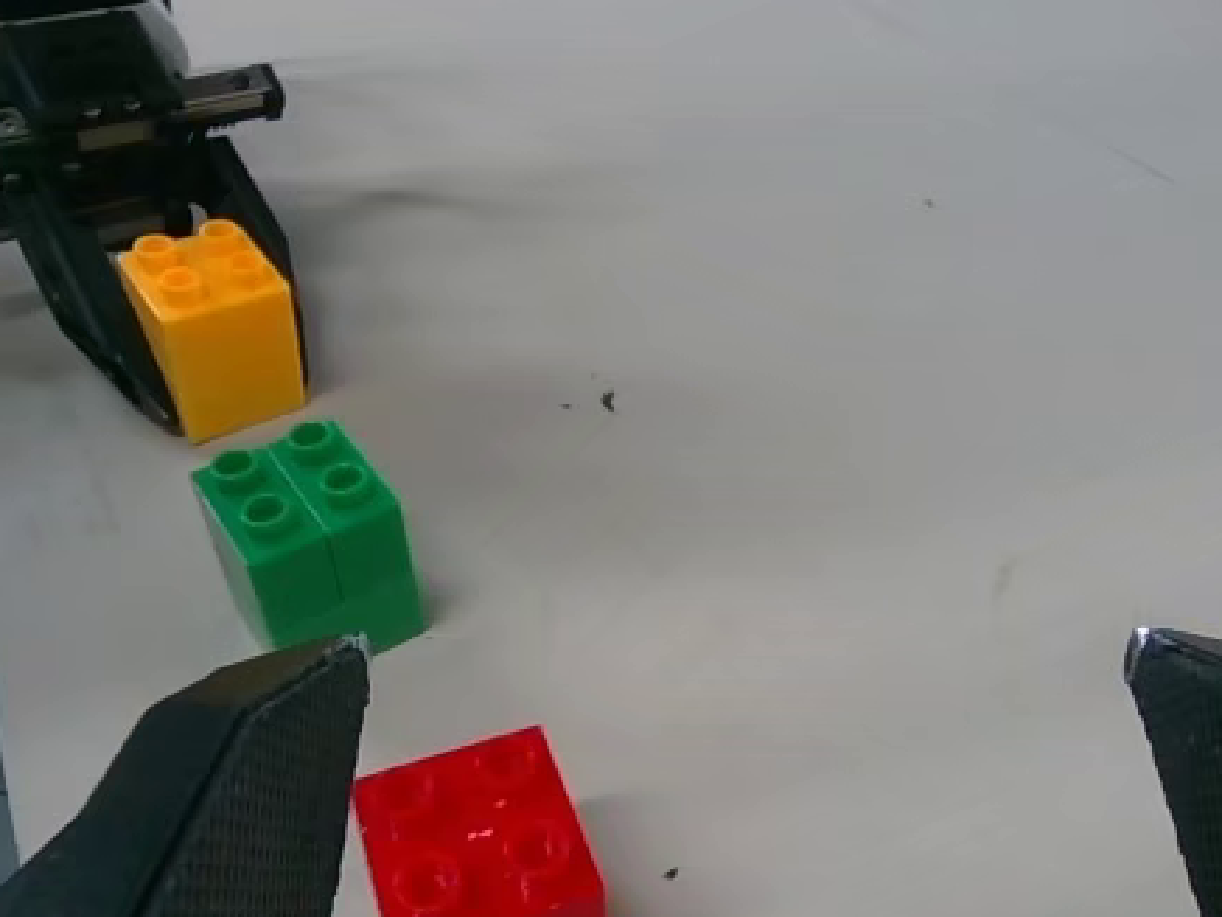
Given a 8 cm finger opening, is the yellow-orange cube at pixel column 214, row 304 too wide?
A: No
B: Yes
A: No

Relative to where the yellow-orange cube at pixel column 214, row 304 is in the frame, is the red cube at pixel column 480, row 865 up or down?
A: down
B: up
A: down

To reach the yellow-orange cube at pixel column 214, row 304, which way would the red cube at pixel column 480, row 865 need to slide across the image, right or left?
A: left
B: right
A: left

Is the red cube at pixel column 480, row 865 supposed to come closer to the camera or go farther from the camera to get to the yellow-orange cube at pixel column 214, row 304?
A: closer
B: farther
B: farther

